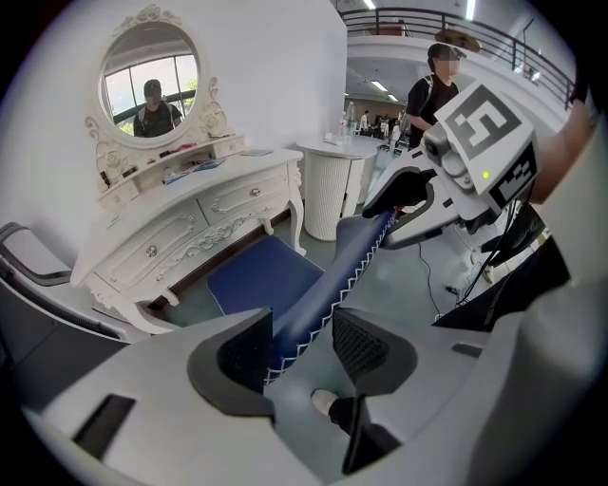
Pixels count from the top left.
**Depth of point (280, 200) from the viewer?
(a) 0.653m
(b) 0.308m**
(a)

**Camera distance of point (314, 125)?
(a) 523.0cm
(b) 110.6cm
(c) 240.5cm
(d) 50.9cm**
(b)

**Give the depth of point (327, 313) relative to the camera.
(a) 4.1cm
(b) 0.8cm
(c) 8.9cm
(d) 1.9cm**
(c)

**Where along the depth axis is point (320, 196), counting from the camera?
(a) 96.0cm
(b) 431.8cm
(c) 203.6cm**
(a)

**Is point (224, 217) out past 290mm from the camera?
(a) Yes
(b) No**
(a)

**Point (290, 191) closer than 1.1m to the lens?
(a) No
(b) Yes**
(b)

